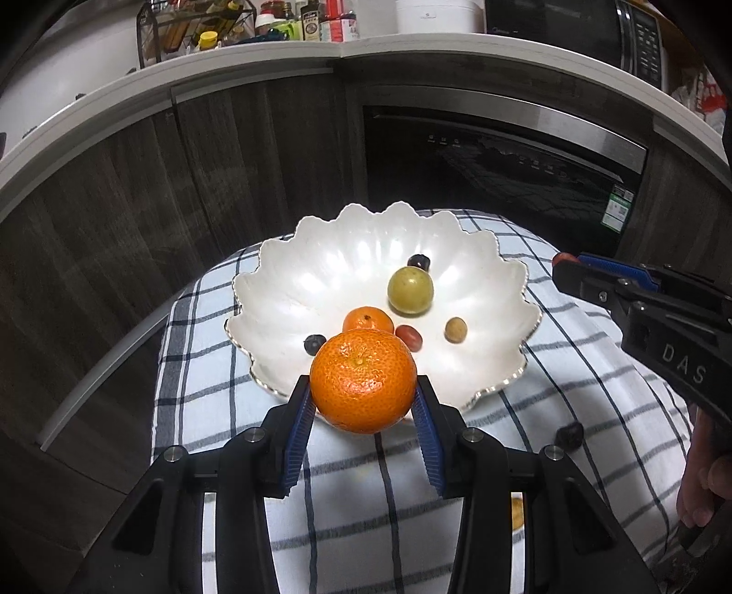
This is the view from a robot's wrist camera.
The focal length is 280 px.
| more remote of the blueberry at pixel (417,258) and the mandarin at pixel (362,372) | the blueberry |
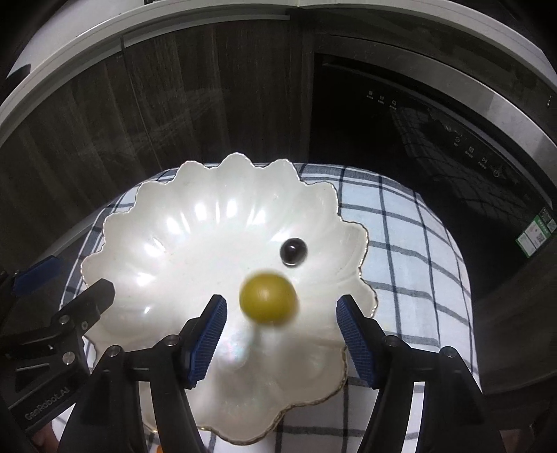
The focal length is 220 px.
| more remote of the dark cherry and the white scalloped bowl | the white scalloped bowl |
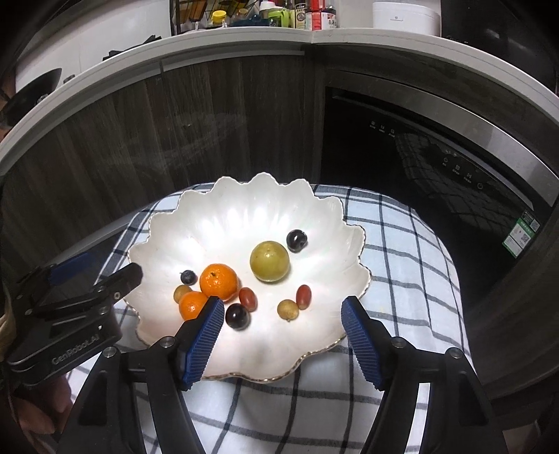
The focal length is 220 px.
| more remote of the checked cloth and the green round fruit at pixel (268,257) | the green round fruit |
